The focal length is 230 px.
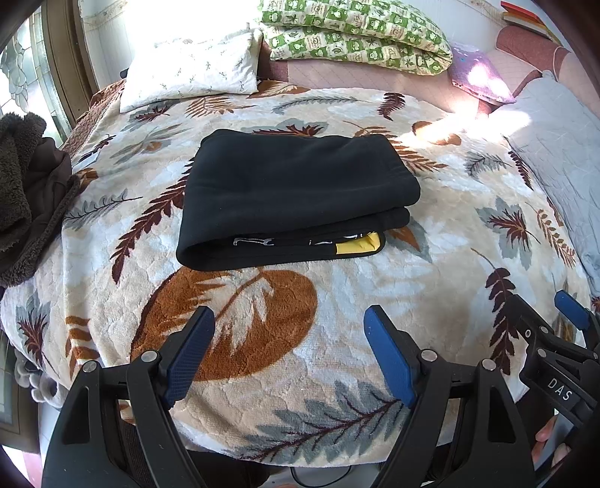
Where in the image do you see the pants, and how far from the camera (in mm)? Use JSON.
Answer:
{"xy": [293, 195], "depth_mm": 178}

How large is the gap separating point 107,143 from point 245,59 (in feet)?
1.273

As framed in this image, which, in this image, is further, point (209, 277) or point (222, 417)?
point (209, 277)

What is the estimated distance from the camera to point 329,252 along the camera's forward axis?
0.633 ft

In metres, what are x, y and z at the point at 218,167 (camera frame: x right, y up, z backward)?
(-0.062, 0.070, -0.192)

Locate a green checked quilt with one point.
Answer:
[356,34]

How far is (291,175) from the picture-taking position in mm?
193

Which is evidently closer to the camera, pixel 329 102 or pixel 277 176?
pixel 277 176

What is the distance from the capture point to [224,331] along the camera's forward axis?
0.509ft

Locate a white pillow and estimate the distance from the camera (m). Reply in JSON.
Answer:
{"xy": [191, 71], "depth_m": 0.402}

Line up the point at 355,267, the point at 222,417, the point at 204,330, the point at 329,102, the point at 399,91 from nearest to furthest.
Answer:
the point at 204,330 < the point at 222,417 < the point at 355,267 < the point at 329,102 < the point at 399,91

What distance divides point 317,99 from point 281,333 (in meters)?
0.500

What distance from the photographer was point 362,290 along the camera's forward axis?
17.7 cm

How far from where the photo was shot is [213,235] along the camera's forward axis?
153 mm

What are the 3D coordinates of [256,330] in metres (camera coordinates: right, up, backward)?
(-0.023, -0.060, -0.158)

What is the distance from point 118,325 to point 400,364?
0.665 ft

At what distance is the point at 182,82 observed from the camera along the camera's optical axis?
410 millimetres

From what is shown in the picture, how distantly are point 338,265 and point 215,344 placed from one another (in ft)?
0.382

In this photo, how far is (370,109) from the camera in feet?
1.381

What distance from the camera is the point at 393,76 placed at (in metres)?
0.464
